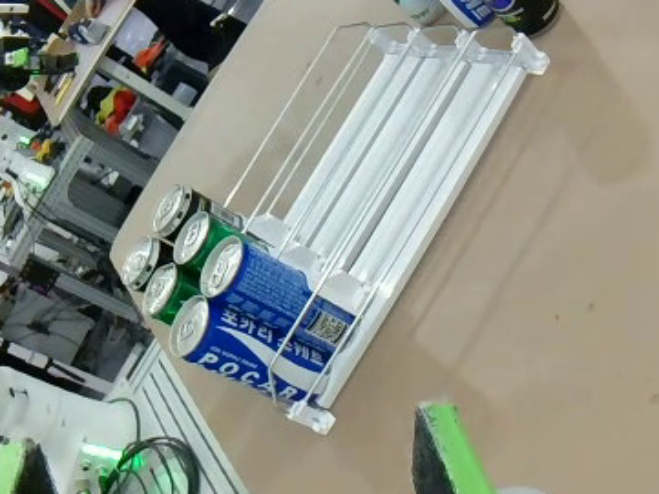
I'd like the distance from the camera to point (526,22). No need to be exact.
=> 562 mm
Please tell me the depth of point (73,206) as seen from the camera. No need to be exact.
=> 2562 mm
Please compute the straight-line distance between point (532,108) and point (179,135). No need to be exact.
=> 739 mm
